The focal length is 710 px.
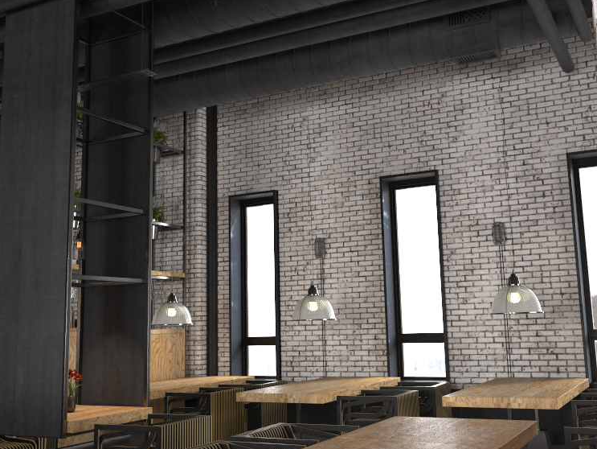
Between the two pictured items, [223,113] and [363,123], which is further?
[223,113]

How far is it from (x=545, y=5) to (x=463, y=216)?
3.09m

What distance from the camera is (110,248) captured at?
268 inches

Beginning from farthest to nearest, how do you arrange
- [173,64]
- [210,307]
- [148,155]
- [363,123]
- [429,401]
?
[210,307]
[363,123]
[173,64]
[429,401]
[148,155]

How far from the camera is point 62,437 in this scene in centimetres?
551

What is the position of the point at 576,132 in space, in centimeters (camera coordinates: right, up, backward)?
(332, 110, -836)

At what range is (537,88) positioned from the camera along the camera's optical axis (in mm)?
8636

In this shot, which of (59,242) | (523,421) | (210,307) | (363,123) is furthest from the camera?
(210,307)

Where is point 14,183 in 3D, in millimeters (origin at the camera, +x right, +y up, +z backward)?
(-2379, 343, -6077)

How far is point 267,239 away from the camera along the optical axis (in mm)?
10644

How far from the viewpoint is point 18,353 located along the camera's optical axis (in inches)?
229

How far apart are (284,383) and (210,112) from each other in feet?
14.1

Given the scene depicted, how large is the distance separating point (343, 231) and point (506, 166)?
234cm

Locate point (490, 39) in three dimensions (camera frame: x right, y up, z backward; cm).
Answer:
(203, 196, -740)

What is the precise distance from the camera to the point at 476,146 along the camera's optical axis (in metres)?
8.94

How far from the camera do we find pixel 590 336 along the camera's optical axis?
8257 millimetres

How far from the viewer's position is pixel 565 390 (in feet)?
21.5

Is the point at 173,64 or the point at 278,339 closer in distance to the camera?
the point at 173,64

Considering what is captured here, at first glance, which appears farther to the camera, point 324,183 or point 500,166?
point 324,183

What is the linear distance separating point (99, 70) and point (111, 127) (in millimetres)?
639

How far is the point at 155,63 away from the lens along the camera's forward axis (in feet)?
27.8

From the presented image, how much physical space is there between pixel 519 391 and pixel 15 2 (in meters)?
5.66

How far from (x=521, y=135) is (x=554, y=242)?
1381 mm
